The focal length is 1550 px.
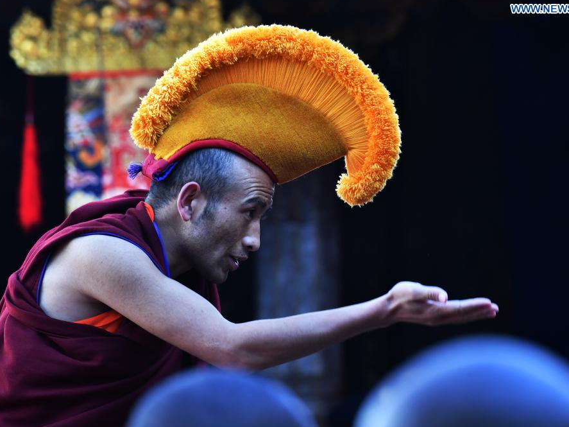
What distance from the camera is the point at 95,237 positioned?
3629mm

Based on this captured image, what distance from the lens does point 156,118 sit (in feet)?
13.1

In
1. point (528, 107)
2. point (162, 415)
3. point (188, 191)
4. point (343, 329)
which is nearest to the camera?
point (162, 415)

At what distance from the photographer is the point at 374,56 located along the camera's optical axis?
9148mm

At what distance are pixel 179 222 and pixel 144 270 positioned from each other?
54 centimetres

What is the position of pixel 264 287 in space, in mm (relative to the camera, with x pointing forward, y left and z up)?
(9524, 122, -452)

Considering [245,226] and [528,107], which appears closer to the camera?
[245,226]

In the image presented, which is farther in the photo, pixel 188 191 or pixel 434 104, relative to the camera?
pixel 434 104

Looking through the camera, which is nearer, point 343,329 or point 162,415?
point 162,415

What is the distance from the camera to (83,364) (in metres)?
3.59

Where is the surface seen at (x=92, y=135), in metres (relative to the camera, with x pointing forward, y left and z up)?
(8.72, 1.08, 0.44)

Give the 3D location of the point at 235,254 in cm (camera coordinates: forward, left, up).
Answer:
(401, 13, -11)

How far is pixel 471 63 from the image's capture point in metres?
8.66

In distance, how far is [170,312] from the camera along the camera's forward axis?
132 inches

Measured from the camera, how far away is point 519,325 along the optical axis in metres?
8.59

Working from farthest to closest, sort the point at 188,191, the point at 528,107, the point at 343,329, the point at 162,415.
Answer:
the point at 528,107, the point at 188,191, the point at 343,329, the point at 162,415

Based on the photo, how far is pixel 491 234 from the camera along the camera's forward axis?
28.6ft

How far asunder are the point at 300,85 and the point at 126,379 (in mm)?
886

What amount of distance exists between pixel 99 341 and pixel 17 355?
19 centimetres

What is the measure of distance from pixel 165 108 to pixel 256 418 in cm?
267

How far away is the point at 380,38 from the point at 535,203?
126cm

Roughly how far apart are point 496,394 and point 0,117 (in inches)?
347

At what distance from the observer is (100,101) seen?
8717 mm
